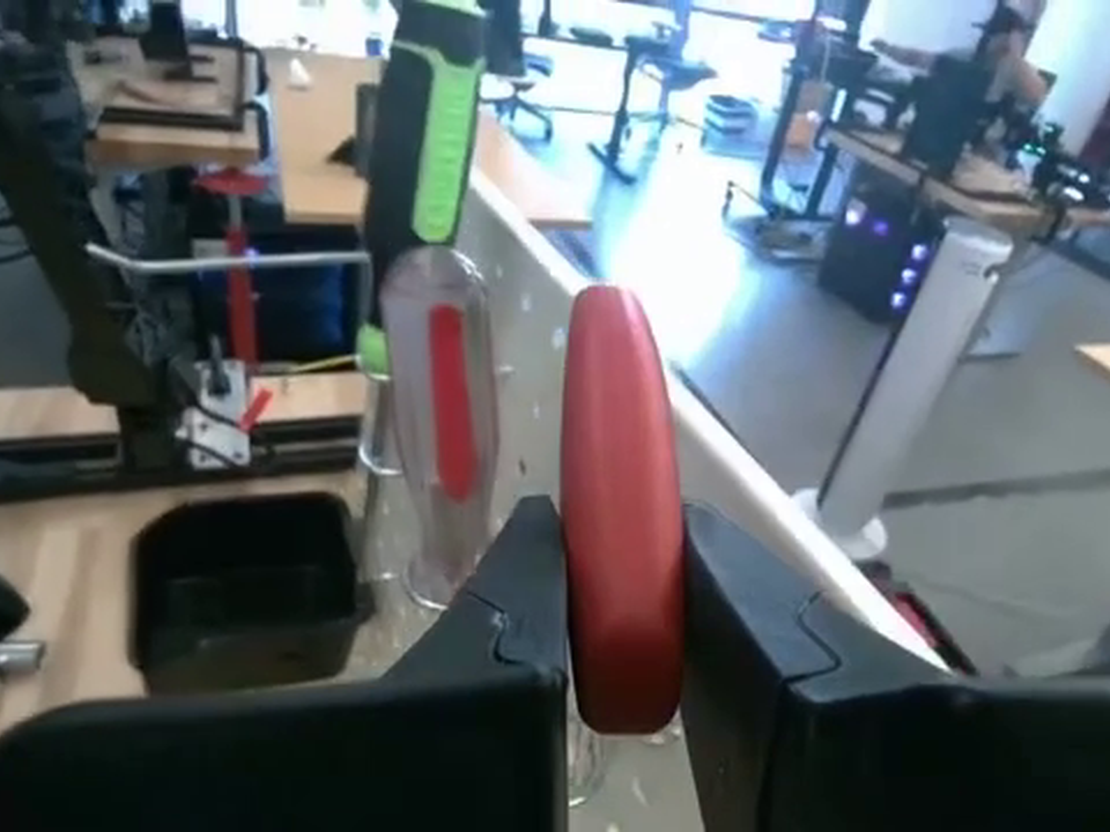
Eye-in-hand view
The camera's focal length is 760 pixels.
How wide does the red tool handle at x=620, y=472 measure?
(A) 61mm (B) 15mm (C) 30mm
B
